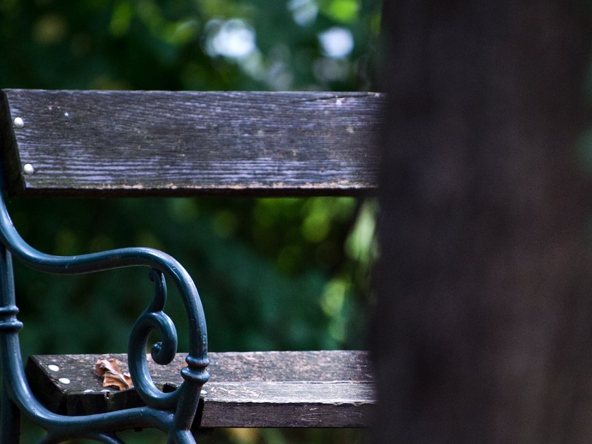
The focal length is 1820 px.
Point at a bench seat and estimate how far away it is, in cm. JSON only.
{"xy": [224, 388], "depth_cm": 249.6}
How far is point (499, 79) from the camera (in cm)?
172.1
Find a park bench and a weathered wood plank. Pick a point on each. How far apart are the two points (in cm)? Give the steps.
Park bench: pixel (160, 383), depth ≈ 261.8 cm
Weathered wood plank: pixel (189, 143), depth ≈ 273.8 cm
Gap in the image plane ≈ 35.8 cm
Depth gap = 273.8 − 261.8 = 12.0 cm
Distance = √(gap in the image plane² + depth gap²) = √(35.8² + 12.0²) = 37.8 cm
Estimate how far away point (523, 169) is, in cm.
171.5
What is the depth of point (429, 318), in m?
1.746
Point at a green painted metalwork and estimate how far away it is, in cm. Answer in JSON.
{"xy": [156, 412], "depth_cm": 236.6}
